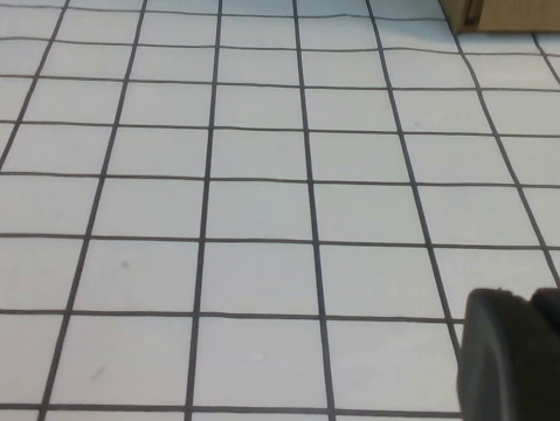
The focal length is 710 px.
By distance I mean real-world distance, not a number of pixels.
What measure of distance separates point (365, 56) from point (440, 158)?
94 millimetres

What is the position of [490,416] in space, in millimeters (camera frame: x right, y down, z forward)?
(29, 28, 101)

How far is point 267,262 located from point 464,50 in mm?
203

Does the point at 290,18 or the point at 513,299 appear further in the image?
the point at 290,18

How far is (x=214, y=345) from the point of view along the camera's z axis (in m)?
0.257

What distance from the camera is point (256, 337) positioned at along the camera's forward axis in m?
0.261

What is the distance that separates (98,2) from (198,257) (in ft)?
0.743

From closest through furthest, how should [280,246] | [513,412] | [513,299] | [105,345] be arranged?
[513,412], [513,299], [105,345], [280,246]

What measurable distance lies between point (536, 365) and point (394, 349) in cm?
17.1

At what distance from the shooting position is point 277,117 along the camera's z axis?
360mm

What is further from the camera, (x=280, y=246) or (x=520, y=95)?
(x=520, y=95)

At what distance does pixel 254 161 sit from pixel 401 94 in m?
0.098

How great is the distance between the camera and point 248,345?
10.15 inches

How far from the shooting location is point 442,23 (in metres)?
0.437

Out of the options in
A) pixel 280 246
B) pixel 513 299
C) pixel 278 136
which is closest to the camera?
pixel 513 299

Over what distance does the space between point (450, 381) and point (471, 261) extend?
60 mm

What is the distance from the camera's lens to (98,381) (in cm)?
24.5

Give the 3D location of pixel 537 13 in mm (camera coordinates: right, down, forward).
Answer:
(147, -113, 412)

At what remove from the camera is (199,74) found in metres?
0.386

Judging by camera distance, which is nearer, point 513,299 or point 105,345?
point 513,299

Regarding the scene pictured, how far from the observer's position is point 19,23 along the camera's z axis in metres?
0.416

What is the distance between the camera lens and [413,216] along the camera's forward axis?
1.020 feet

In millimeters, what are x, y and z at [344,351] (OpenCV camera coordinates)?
(23, 51, 258)
